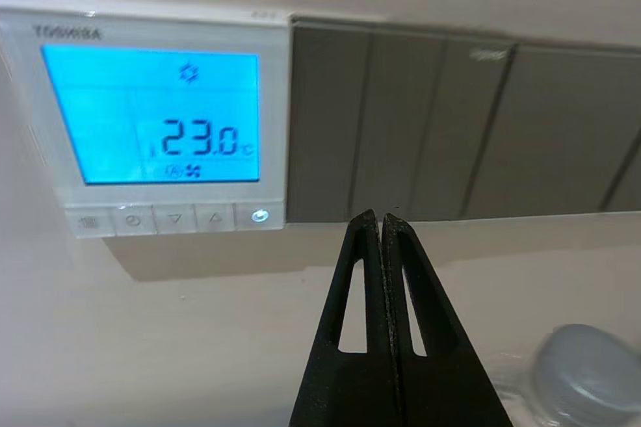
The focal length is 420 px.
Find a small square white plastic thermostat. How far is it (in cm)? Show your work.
Location: (135, 120)
Edges: (24, 118), (288, 118)
Apparent size = 288 - 24 = 264 px
True size: about 8.8 cm
Depth = focal length * true size / apparent size = 420 * 8.8 / 264 = 14.0 cm
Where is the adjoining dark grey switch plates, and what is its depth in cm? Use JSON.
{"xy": [500, 130], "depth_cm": 18.3}
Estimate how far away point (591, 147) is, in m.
0.20
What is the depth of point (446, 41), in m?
0.15
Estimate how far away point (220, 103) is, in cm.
15.0
